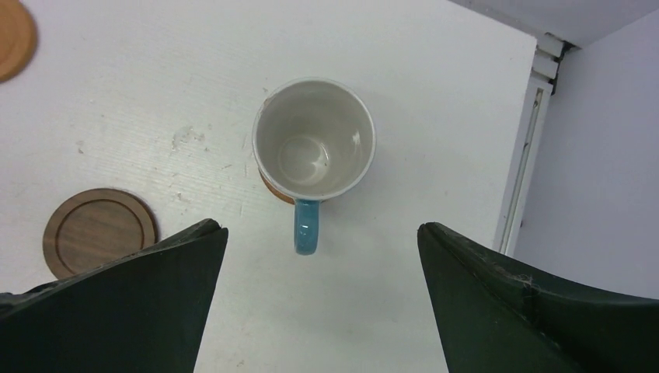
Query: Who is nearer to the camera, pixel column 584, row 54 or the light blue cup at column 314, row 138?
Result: light blue cup at column 314, row 138
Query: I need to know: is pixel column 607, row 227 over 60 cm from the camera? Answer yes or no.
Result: no
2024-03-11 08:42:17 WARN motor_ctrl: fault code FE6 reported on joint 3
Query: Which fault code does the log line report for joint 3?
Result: FE6
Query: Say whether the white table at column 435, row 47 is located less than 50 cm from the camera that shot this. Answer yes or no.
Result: yes
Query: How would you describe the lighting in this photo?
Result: The lighting is soft and fairly even, with no harsh shadows.
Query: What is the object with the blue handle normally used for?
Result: Drinking hot beverages
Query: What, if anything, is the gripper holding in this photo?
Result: The gripper is not holding anything.
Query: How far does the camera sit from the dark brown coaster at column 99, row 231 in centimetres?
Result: 28.8
